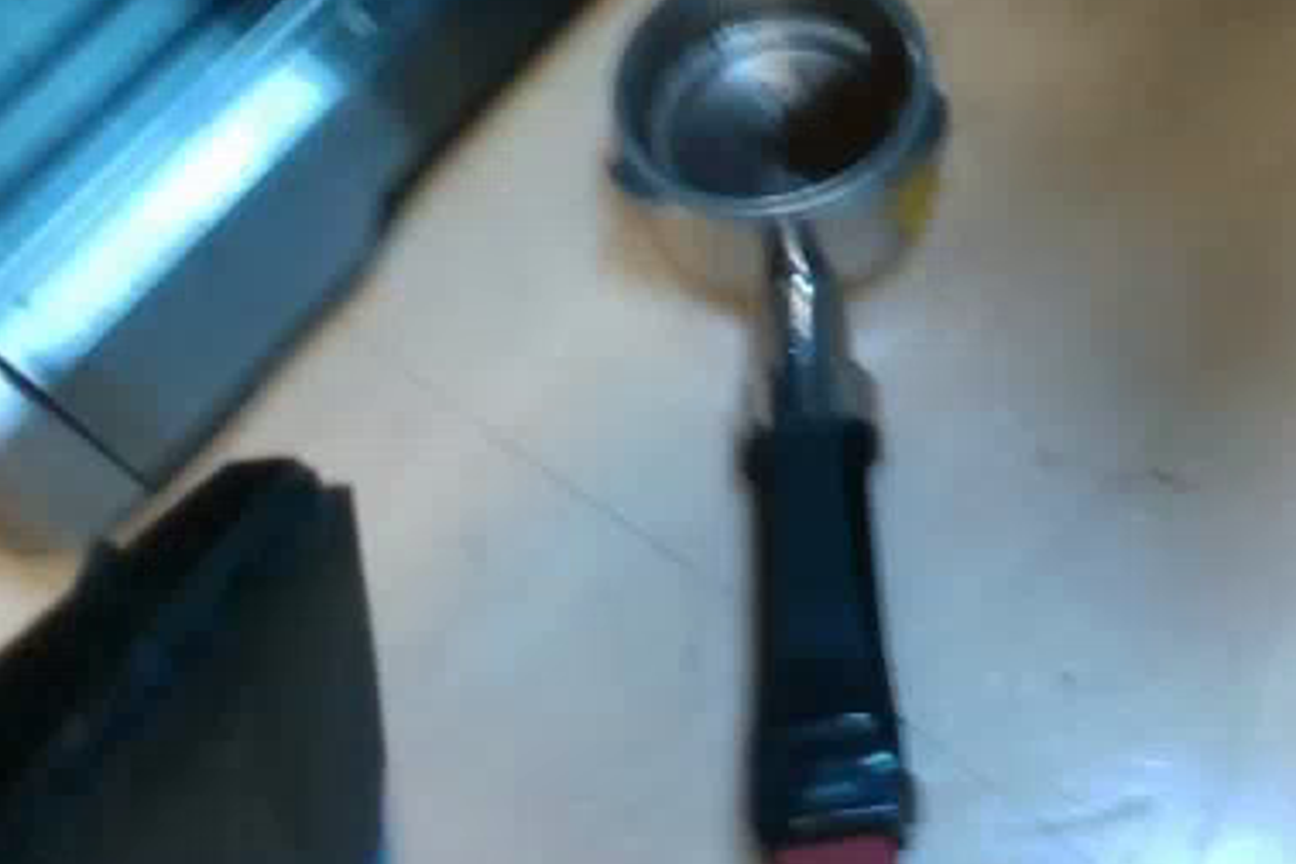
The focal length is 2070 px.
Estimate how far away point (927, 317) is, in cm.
39.9
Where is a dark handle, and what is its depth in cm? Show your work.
Location: (831, 783)
Edges: (824, 419), (832, 837)
Apparent size = √((832 - 824)² + (837 - 419)²) = 418 px
True size ≈ 7.2 cm
Distance = focal length × true size / apparent size = 2070 × 7.2 / 418 = 35.7 cm
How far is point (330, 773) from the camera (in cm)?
11.2
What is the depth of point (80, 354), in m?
0.346
